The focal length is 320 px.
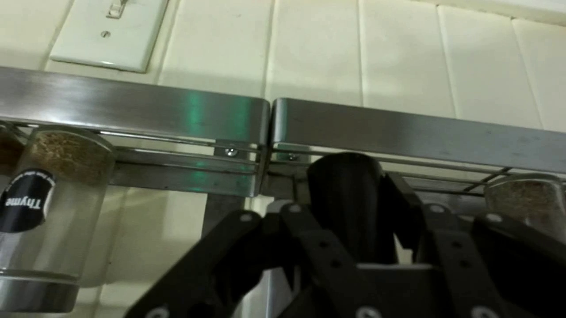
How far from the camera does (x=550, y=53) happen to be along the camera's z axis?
324mm

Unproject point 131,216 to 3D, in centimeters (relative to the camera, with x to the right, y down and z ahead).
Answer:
(-9.9, 3.6, 20.7)

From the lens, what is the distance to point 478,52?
0.31 metres

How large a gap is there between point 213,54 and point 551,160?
0.23 m

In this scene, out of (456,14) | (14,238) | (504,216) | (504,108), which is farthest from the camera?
(456,14)

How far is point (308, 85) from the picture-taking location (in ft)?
0.88

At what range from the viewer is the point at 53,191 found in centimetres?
15.6

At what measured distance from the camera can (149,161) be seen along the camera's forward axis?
21.5 cm

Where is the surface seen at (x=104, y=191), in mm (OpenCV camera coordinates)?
(-102, 18, 184)

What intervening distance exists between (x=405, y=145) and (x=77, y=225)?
6.55 inches

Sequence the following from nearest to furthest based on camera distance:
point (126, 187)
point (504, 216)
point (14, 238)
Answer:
1. point (504, 216)
2. point (14, 238)
3. point (126, 187)

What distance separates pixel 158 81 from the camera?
0.819ft

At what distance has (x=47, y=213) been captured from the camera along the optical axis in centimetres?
15.2

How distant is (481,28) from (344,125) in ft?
0.87

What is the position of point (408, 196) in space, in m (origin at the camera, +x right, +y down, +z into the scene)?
(0.053, 0.016, 0.139)

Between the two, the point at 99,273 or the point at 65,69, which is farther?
the point at 65,69

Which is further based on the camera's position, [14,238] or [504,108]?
[504,108]

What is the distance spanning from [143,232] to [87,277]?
38 millimetres

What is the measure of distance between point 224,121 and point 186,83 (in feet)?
0.41

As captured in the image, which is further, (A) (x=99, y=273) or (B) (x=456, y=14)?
(B) (x=456, y=14)

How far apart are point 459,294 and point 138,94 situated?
141mm

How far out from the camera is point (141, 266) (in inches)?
7.75

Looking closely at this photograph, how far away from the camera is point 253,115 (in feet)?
0.49
